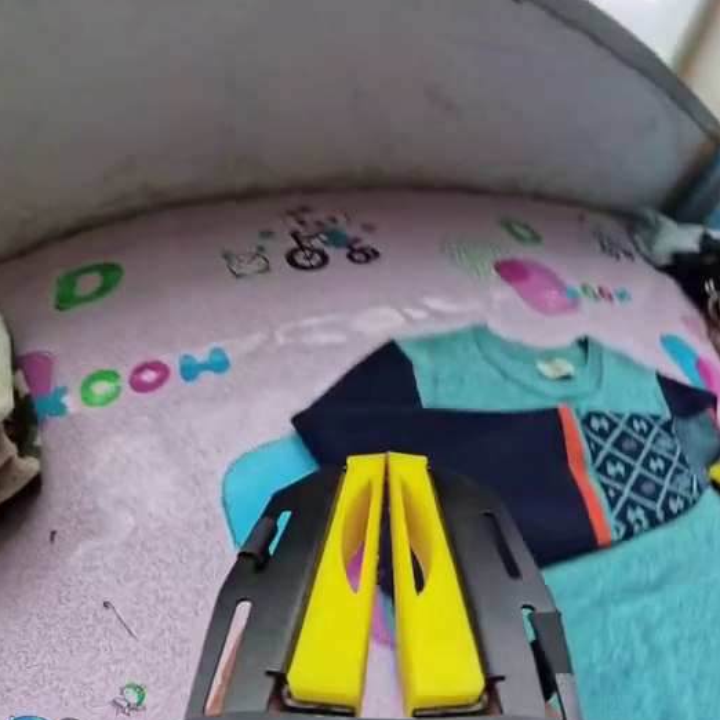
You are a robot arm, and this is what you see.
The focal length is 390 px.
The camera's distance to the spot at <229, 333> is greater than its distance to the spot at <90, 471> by 13.1cm.
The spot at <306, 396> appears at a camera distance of 37.3cm.
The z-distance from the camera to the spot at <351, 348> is 42.8cm.
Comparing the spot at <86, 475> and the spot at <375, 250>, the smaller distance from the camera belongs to the spot at <86, 475>.
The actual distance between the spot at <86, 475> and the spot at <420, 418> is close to 30.7cm.
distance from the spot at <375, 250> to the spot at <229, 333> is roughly 26.2cm
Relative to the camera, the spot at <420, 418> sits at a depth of 35.5cm.
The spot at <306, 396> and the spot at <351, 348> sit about 8.3cm from each other.
